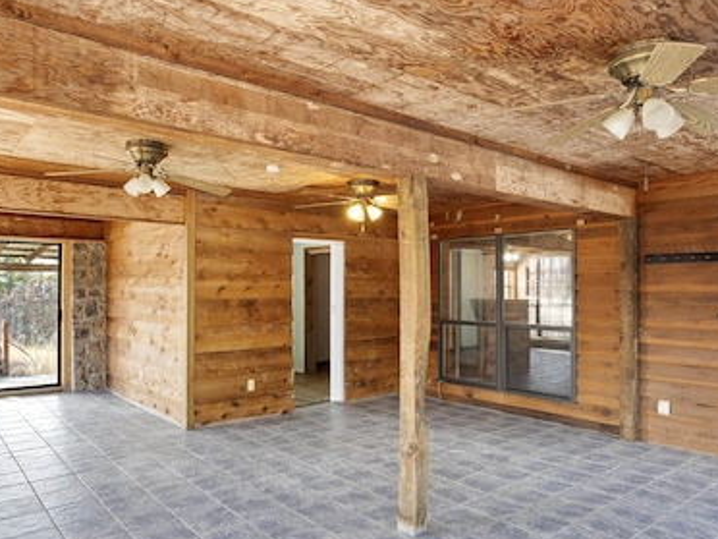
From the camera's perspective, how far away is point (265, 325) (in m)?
6.16

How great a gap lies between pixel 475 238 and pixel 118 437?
178 inches

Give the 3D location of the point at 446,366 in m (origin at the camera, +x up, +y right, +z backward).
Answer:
(-1.25, 1.11, -7.15)

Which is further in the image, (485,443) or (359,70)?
(485,443)

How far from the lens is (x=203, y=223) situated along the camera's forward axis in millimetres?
5684

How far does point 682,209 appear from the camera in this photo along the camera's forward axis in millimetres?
5186

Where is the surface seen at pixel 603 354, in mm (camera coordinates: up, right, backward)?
(-860, 2430, -5689)

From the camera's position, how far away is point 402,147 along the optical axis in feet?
10.6

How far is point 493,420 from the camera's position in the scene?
19.9ft

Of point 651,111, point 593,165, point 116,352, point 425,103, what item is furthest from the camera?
point 116,352

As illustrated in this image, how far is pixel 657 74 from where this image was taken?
212cm

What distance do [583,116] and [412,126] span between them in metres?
0.95

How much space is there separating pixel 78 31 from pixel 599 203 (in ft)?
14.2

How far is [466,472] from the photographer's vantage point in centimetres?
436

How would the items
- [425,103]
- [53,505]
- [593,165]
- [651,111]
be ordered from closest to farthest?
[651,111] → [425,103] → [53,505] → [593,165]

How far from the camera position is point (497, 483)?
4.12 meters

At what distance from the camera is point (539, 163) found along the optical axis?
431cm

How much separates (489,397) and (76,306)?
18.6 ft

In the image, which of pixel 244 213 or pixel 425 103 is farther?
pixel 244 213

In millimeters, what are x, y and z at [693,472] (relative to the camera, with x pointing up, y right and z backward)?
(-1601, 2620, -4481)

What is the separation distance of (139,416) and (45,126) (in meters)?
3.87

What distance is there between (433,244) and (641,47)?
505cm

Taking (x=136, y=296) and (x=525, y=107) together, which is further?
(x=136, y=296)
